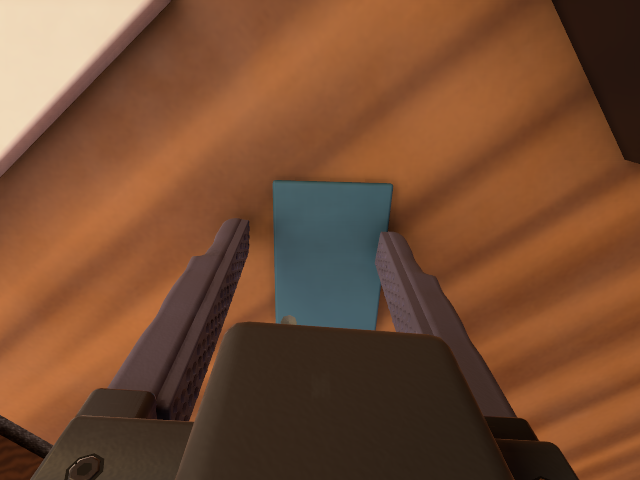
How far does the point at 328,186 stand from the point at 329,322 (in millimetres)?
76

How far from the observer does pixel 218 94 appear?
0.15 m

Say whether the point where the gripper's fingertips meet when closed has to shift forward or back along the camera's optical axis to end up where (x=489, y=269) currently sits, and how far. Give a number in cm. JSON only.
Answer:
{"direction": "forward", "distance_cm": 1.9}

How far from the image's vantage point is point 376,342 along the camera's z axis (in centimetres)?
4.8

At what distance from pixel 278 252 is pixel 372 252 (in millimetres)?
46

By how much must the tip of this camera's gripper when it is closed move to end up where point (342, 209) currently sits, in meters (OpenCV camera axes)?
(0.013, -0.015, 0.001)

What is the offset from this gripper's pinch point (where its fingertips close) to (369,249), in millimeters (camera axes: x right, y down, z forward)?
(27, 4, 10)

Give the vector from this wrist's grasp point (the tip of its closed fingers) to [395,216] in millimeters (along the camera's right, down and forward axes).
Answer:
(39, -12, 6)

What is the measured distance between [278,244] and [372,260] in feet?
0.15

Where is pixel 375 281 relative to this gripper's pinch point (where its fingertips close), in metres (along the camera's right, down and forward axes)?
(0.031, 0.020, 0.018)

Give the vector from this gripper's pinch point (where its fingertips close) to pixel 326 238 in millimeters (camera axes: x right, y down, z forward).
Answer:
(6, -2, 7)

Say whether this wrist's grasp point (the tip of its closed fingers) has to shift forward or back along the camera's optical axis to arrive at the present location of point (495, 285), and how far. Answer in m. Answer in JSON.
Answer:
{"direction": "forward", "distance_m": 0.023}

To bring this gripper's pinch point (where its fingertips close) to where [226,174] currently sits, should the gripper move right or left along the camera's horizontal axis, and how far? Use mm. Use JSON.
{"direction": "left", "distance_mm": 39}

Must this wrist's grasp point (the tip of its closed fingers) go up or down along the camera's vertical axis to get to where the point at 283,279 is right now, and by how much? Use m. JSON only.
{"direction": "down", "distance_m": 0.019}

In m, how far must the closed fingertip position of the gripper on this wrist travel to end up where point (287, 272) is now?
0.03

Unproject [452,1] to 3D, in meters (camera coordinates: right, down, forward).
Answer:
(0.050, -0.090, 0.138)

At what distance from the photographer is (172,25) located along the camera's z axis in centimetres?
14.0

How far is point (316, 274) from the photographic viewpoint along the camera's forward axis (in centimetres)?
18.4

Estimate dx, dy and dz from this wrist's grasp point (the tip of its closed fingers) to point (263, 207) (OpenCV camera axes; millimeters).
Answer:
(-24, -16, 3)

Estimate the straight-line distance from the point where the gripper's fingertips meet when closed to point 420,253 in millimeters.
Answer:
56
